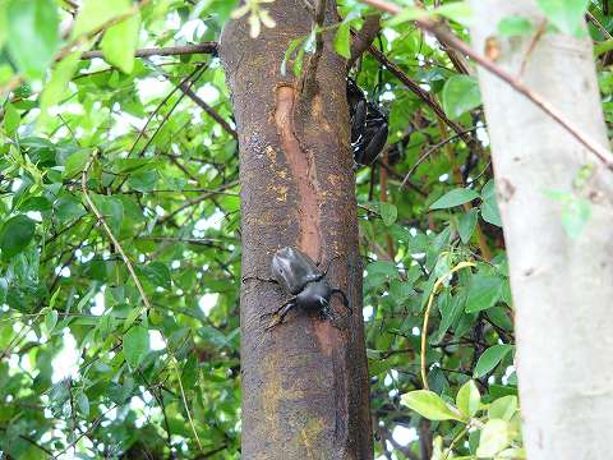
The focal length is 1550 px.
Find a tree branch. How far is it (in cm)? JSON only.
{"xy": [420, 95], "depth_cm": 94.6}
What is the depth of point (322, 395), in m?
0.72
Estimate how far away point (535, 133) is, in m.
0.55
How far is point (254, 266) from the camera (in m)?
0.76
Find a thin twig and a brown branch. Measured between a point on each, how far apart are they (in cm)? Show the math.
Thin twig: pixel (132, 275), depth: about 88.6 cm
Brown branch: pixel (165, 51), depth: about 85.6 cm
Difference in the image plane: about 12.7 cm
Depth difference = 88.6 - 85.6 = 3.0 cm
Total distance = sqrt(difference in the image plane^2 + depth difference^2) = sqrt(12.7^2 + 3.0^2) = 13.0 cm
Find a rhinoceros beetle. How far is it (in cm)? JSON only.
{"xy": [302, 285], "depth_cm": 70.6}
